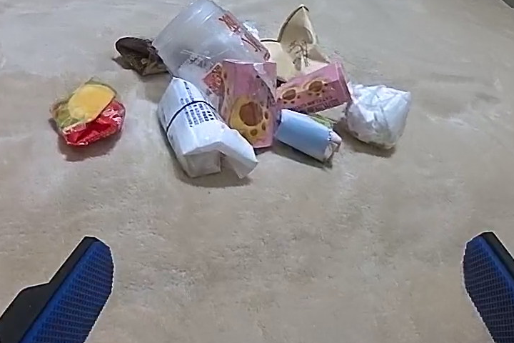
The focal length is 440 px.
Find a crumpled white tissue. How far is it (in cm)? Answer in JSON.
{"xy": [377, 112], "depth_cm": 33.8}
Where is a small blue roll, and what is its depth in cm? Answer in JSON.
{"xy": [303, 136], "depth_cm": 31.5}
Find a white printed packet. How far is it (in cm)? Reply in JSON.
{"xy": [203, 130], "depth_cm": 27.2}
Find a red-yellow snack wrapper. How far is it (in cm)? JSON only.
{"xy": [87, 114], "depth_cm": 26.2}
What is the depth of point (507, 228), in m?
0.330
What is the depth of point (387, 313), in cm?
25.4
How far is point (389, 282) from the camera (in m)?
0.269
